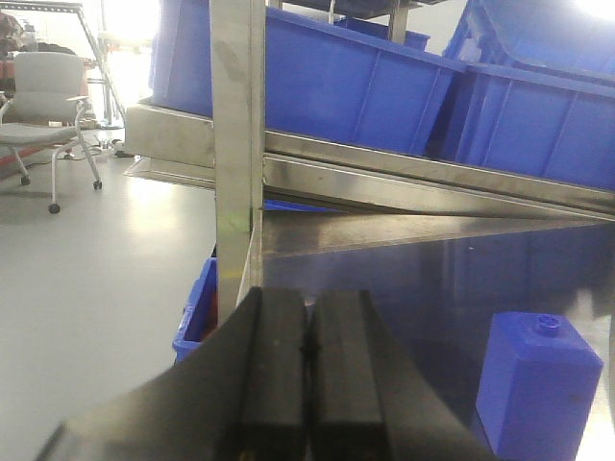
### Quick one: depth of pixel column 62, row 57? Reply in plain English.
Approximately 283cm.

### Of pixel column 293, row 332 and pixel column 421, row 176, which sits deeper in the scene? Reply in plain English.
Pixel column 421, row 176, I'd say.

### Which is closer to the camera if you compare pixel column 390, row 369 and pixel column 98, row 298? Reply in plain English.
Pixel column 390, row 369.

### How far from the camera would you say pixel column 323, row 205 is? Reply in plain English.
Roughly 66cm.

### Find the depth of pixel column 97, row 286. Reply in plain English.
Looks like 189cm.

### Between pixel column 293, row 332 and pixel column 421, row 176, how far is it? Reply in plain English.
Close to 63cm.

